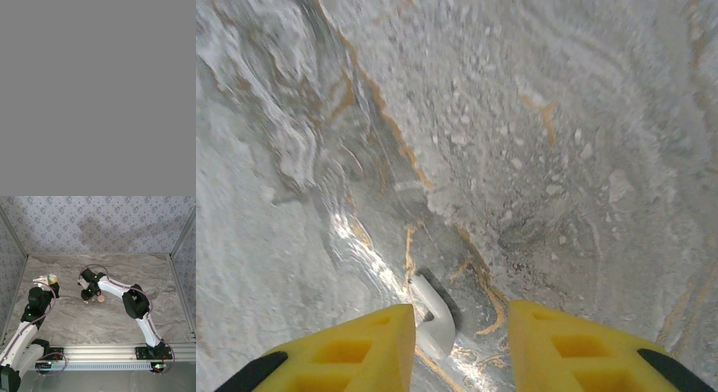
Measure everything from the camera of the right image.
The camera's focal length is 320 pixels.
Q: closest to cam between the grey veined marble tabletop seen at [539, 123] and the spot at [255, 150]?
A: grey veined marble tabletop seen at [539, 123]
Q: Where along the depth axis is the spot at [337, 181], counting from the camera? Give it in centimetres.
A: 13
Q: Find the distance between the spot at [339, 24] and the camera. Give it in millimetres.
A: 123
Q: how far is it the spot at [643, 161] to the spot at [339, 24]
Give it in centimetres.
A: 12
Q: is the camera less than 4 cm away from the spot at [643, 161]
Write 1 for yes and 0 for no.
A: 0
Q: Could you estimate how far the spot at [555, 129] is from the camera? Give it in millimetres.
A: 110
